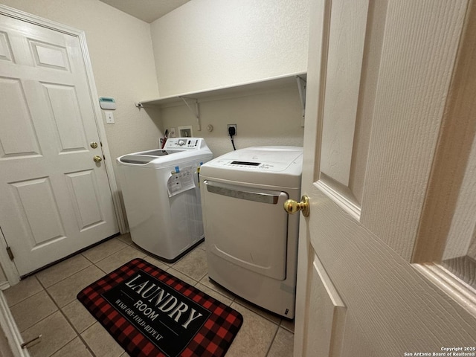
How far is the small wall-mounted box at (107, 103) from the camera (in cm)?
192.4
